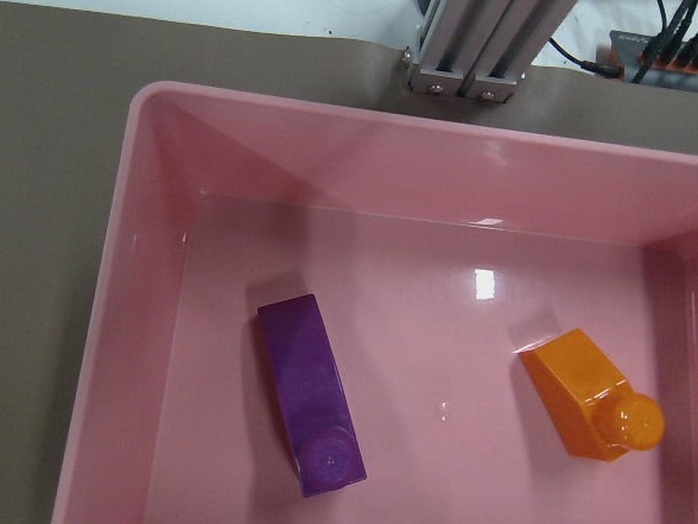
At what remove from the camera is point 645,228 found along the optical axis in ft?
1.055

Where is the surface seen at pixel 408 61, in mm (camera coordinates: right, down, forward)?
(37, -124, 343)

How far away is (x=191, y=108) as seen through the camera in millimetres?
239

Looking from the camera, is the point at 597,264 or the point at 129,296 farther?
the point at 597,264

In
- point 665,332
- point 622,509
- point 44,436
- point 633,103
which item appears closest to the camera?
point 44,436

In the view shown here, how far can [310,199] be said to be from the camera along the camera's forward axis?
32.0 centimetres

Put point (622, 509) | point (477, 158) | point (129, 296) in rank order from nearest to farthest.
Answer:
point (129, 296), point (477, 158), point (622, 509)

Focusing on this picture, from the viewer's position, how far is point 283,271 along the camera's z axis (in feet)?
1.040

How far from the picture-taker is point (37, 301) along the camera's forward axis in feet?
0.984

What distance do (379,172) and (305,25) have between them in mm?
264

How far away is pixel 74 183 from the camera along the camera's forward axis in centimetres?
31.8

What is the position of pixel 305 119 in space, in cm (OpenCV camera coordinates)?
(-1.9, -6.1, 24.0)

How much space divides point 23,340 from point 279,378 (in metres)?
0.144

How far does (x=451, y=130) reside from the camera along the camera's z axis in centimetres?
23.8

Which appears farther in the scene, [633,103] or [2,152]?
[633,103]

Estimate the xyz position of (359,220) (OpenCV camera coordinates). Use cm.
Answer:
(0.6, -2.5, 33.0)

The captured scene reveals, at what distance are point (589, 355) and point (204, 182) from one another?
0.757 ft

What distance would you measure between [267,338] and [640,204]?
0.207 meters

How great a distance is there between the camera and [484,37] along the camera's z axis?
299mm

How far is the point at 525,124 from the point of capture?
359 millimetres

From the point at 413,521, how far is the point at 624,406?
12.3 centimetres

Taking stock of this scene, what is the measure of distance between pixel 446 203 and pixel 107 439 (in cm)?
20.5

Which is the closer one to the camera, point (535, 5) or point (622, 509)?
point (535, 5)
